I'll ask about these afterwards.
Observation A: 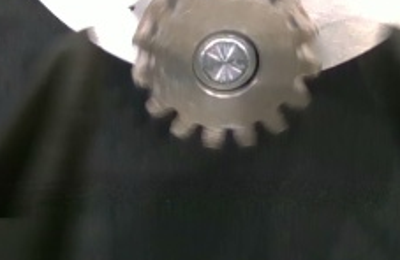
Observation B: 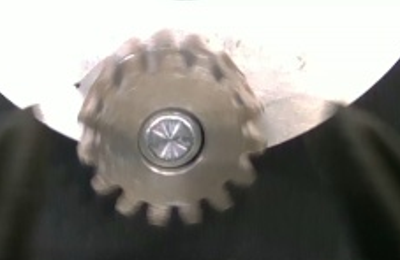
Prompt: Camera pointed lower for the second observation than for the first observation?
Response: no

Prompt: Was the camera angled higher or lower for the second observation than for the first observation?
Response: higher

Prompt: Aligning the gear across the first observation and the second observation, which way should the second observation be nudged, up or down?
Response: up

